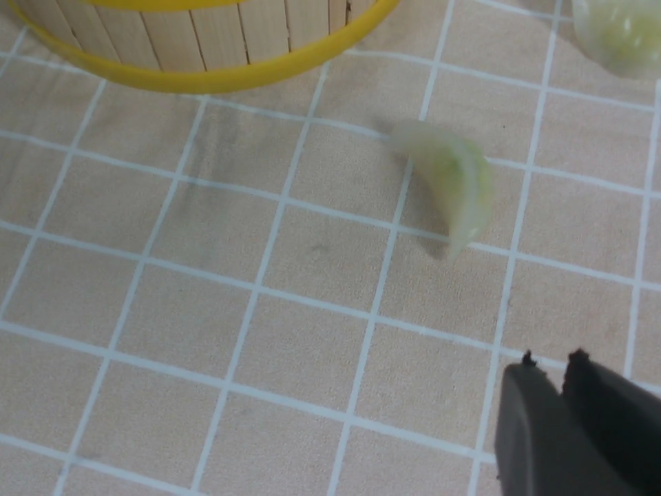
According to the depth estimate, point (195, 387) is 25 centimetres from the camera.
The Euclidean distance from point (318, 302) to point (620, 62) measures 17 centimetres.
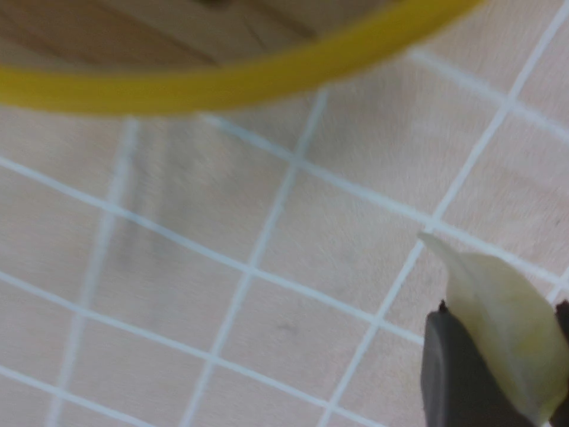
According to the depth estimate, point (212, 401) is 22 centimetres from the camera.
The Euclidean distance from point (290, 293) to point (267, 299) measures 1 centimetre.
